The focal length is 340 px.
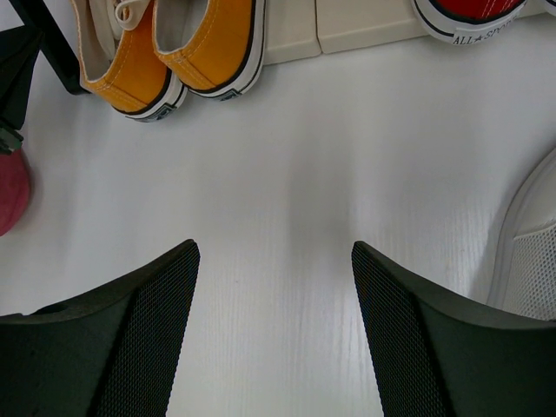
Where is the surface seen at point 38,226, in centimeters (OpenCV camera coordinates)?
(-26.3, 2.0, 36.8)

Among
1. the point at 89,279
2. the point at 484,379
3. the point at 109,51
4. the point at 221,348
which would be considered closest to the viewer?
the point at 484,379

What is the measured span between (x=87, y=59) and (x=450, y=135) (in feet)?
0.884

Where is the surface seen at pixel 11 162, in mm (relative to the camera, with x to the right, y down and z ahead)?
(-287, -49, 361)

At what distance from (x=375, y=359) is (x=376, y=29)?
22.3cm

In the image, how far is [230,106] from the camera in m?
0.301

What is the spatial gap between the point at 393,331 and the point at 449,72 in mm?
221

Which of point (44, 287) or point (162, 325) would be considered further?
point (44, 287)

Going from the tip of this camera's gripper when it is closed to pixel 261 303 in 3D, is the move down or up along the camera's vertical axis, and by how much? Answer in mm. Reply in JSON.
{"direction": "down", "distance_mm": 63}

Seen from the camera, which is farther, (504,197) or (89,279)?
(89,279)

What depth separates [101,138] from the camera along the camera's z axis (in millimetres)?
345

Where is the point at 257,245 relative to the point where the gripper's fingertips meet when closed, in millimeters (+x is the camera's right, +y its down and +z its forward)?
(-16, 14, 141)

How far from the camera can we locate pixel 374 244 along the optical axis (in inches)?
10.29

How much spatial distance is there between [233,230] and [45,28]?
25.3cm

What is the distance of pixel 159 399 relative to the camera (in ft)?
0.348

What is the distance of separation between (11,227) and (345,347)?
36.1cm

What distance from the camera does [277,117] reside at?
0.943 feet

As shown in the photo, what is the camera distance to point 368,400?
26.0cm

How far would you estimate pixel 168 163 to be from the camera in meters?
0.319

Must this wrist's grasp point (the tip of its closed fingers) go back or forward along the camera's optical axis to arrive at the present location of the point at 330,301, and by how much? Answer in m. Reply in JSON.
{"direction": "forward", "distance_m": 0.121}

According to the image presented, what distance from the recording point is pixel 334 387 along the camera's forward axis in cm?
26.8

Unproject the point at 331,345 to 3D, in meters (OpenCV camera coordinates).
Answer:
(0.041, 0.109, 0.269)

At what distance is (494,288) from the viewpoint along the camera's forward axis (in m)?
0.227

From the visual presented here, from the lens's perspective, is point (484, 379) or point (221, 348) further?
point (221, 348)

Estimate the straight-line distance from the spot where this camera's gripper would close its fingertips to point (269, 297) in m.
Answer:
0.148

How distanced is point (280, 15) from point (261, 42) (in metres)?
0.032

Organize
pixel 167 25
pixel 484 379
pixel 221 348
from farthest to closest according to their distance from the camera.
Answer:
pixel 221 348, pixel 167 25, pixel 484 379
